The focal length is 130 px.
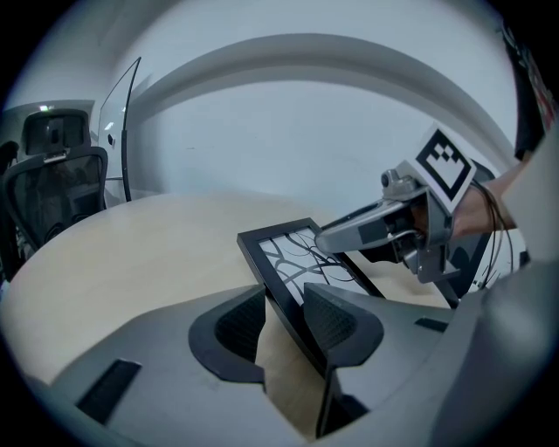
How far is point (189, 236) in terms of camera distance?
0.242 m

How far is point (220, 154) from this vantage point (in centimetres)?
65.4

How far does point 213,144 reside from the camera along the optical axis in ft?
2.105

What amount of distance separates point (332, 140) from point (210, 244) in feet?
2.020

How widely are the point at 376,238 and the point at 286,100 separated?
0.702 meters

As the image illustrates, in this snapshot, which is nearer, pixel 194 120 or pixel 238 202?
pixel 238 202

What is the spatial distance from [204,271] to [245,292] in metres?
0.127

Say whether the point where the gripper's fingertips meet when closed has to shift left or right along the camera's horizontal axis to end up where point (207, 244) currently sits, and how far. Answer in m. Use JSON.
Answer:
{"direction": "left", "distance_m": 0.146}

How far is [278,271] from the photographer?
121 mm

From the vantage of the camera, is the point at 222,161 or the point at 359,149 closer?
the point at 359,149

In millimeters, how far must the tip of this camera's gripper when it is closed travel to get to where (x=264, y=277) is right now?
24

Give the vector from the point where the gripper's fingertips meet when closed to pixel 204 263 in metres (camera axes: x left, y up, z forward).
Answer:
(0.127, -0.010, 0.074)

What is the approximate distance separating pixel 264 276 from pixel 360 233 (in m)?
0.103

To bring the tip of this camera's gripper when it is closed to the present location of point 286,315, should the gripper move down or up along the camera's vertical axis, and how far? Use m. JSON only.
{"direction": "down", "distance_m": 0.024}

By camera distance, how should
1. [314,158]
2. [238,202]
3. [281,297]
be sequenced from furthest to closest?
1. [314,158]
2. [238,202]
3. [281,297]

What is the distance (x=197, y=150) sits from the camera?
67.5cm

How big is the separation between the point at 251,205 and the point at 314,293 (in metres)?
0.413

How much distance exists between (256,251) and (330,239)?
0.269ft

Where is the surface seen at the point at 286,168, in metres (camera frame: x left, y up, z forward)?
(-0.023, 0.263, 0.606)

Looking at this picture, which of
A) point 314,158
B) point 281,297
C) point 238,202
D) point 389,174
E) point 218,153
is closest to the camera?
point 281,297

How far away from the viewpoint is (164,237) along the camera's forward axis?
0.731 feet

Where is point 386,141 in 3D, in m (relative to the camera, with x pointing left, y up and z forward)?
(-0.477, 0.368, 0.448)

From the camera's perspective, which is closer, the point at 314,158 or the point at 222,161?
the point at 314,158

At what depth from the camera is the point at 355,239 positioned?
127mm

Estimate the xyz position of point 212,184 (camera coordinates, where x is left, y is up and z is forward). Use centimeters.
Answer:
(41.6, 23.2, 73.3)

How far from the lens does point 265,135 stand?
571 millimetres

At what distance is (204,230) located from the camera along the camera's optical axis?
270mm
